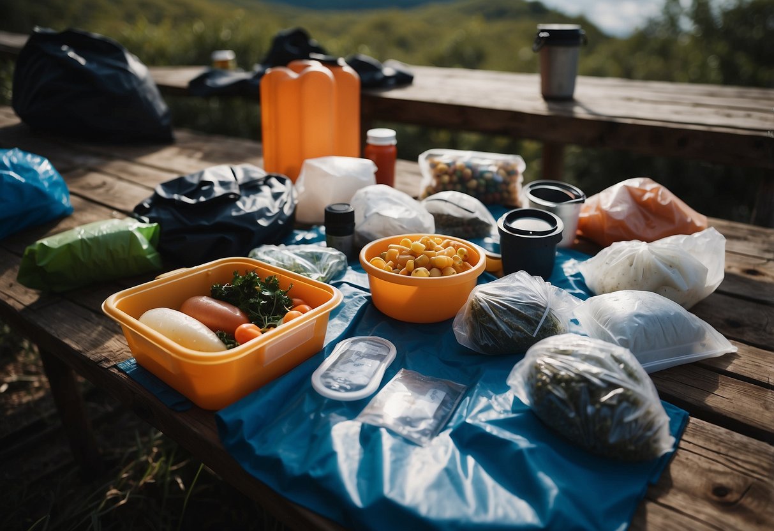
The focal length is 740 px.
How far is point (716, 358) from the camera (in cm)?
82.0
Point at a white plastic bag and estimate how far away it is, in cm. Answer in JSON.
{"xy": [593, 397], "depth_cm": 66.8}
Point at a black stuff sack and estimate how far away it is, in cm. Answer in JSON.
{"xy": [87, 90], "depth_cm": 141.8}
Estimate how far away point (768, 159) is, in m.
1.134
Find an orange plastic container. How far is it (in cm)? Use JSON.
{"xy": [235, 361], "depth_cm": 70.3}
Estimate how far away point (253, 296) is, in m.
0.808
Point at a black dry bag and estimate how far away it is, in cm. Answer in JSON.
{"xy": [219, 212], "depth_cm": 100.7}
